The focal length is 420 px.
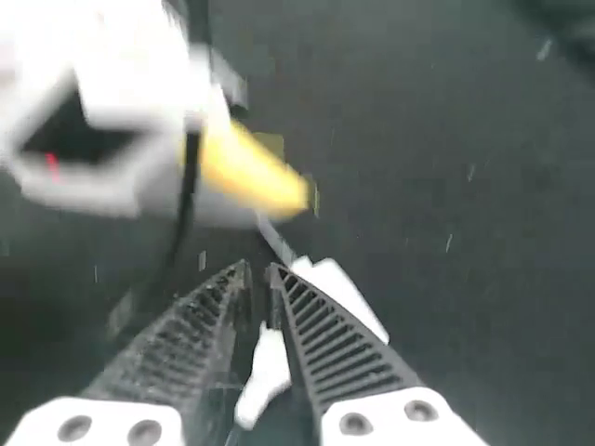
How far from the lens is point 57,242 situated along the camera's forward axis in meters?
0.197

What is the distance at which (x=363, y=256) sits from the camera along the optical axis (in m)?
0.229

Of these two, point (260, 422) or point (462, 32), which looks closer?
point (260, 422)

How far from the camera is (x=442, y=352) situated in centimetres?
21.4

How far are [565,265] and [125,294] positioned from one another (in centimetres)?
25.2

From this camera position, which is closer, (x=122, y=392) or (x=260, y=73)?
(x=122, y=392)

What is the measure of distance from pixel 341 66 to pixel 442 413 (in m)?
0.262

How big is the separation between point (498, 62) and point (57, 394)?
1.204ft

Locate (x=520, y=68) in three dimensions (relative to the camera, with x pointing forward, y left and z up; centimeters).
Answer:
(34.4, -18.5, 12.0)

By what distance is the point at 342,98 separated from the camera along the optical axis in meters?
0.282

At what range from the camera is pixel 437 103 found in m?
0.301

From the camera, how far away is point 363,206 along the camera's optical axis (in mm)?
245

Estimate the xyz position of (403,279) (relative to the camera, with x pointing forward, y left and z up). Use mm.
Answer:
(228, -60, -34)

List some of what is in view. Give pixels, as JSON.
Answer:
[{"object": "plug", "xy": [336, 291]}]

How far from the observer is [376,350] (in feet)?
0.301

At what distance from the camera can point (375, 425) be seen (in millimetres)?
73

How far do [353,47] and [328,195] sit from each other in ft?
0.430

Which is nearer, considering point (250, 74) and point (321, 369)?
point (321, 369)
